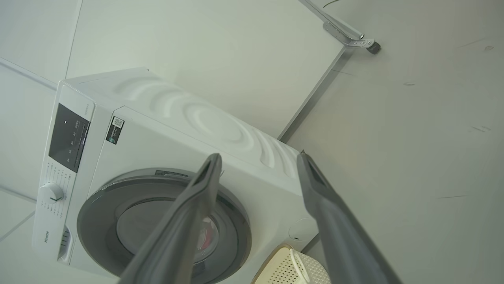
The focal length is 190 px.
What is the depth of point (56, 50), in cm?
79.8
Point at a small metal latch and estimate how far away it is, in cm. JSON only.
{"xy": [368, 43], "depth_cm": 79.6}
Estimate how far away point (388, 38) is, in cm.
77.8
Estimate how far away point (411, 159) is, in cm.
49.6
